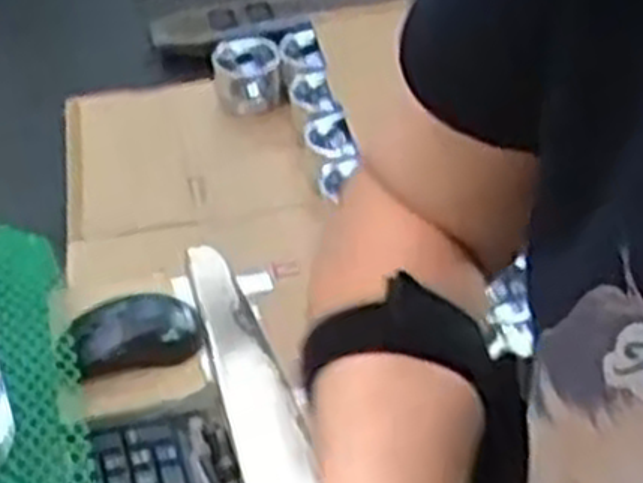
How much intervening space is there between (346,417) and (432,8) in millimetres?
130

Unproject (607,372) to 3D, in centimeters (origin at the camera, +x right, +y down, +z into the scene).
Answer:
(6.7, 3.1, 27.1)

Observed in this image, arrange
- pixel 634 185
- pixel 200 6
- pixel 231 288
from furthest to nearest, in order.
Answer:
1. pixel 200 6
2. pixel 231 288
3. pixel 634 185

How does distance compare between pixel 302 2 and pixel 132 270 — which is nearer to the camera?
pixel 132 270

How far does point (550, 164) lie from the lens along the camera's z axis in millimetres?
309

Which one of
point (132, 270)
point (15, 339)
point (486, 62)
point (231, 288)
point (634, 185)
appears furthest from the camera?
point (132, 270)

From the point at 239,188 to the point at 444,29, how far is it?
141.8 centimetres

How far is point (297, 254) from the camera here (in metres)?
1.632

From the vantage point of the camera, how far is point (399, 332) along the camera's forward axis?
389 mm

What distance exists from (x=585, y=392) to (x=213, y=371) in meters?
0.587

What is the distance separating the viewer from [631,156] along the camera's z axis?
27.2 centimetres

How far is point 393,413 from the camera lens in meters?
0.360

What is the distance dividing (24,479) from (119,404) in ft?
0.387

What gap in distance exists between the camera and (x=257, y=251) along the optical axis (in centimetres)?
162.6

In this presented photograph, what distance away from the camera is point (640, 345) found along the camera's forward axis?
0.265m

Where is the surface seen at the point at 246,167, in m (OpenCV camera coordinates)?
(-0.121, -0.119, 1.781)

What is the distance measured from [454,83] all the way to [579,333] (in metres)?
0.096

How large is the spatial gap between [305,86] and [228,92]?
0.442 feet

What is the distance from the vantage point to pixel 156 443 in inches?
31.88

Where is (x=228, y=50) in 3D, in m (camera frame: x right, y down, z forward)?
(-0.157, -0.323, 1.865)

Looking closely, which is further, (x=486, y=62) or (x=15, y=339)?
(x=15, y=339)

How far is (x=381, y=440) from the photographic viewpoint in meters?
0.356

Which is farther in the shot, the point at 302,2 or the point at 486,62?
the point at 302,2
